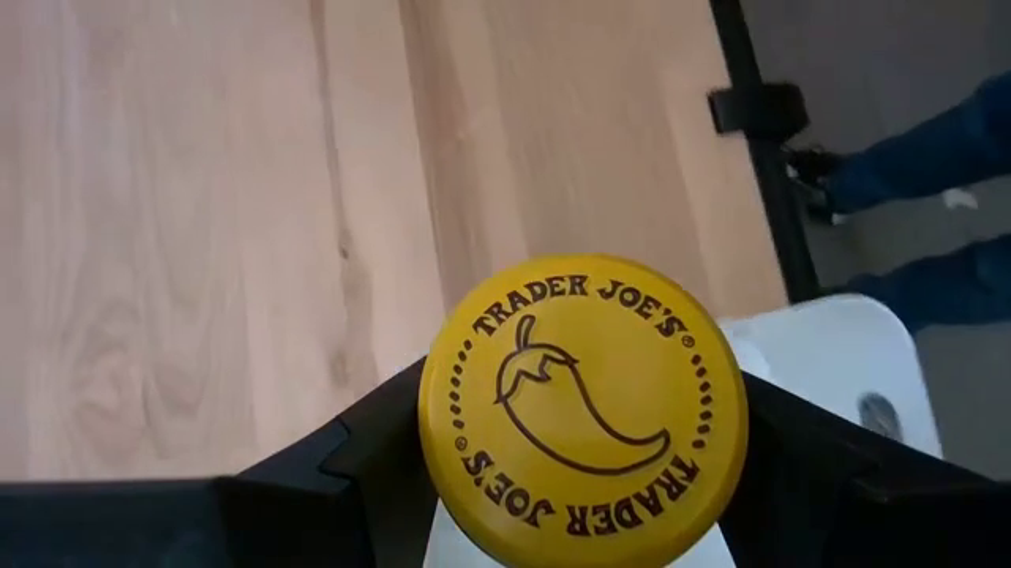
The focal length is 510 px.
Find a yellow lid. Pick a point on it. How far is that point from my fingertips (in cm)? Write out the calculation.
Where the fingertips would meet: at (557, 378), depth ~ 11.0 cm
Yellow lid: at (585, 409), depth ~ 7.4 cm
Forward = object depth - fingertip depth = 7.4 - 11.0 = -3.6 cm
Right of the fingertips ~ 0.1 cm
Down from the fingertips ~ -0.2 cm
Straight-line distance = sqrt(forward**2 + right**2 + down**2) = sqrt((-3.6)**2 + 0.1**2 + (-0.2)**2) = 3.6 cm
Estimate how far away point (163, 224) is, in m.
0.24
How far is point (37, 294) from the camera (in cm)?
22.9
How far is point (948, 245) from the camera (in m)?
1.23
